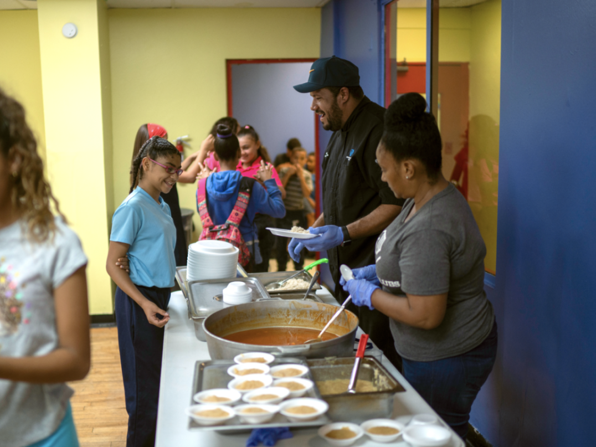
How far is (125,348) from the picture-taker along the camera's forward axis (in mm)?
1986

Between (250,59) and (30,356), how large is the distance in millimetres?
4397

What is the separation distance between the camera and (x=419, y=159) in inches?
53.8

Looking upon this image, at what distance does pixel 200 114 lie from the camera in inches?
194

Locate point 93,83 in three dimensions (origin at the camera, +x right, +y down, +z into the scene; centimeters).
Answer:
(-165, -113, 431)

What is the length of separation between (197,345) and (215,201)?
1489 millimetres

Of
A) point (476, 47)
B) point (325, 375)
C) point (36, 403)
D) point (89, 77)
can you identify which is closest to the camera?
point (36, 403)

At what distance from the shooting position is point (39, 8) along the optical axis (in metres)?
4.13

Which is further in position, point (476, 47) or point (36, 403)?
point (476, 47)

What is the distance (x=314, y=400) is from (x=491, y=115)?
1.94 metres

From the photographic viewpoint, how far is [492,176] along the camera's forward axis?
256 centimetres

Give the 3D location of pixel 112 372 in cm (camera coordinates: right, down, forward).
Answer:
(-121, 97, 349)

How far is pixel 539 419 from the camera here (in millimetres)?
1992

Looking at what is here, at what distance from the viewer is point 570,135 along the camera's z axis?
1.77 metres

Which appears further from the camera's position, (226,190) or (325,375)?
(226,190)

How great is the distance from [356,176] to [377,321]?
58 centimetres

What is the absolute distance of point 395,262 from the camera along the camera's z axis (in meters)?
1.40

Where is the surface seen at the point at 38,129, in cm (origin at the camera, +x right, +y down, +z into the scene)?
(-231, -84, 475)

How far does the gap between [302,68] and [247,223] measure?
487 centimetres

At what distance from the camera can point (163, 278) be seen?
1939 millimetres

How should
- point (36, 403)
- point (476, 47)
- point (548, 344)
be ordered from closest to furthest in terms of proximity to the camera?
point (36, 403), point (548, 344), point (476, 47)

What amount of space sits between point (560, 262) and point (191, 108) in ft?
12.4
